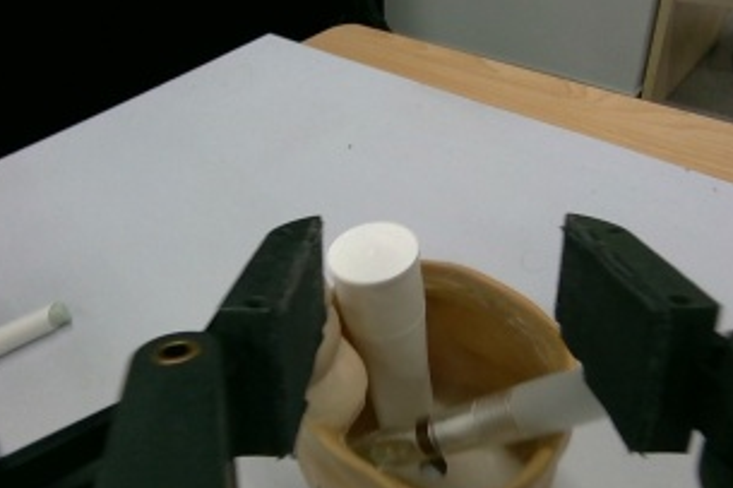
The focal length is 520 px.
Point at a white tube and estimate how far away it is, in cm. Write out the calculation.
Position in the image: (376, 251)
Edges: (351, 332), (424, 317)
Span in pixels = √((424 - 351)² + (332 - 317)²) = 75 px
Real span ≈ 2.1 cm
Distance = focal length · real span / span in pixels = 520 · 2.1 / 75 = 14.6 cm
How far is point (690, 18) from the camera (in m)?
1.383
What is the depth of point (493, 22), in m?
1.545
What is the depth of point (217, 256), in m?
0.289
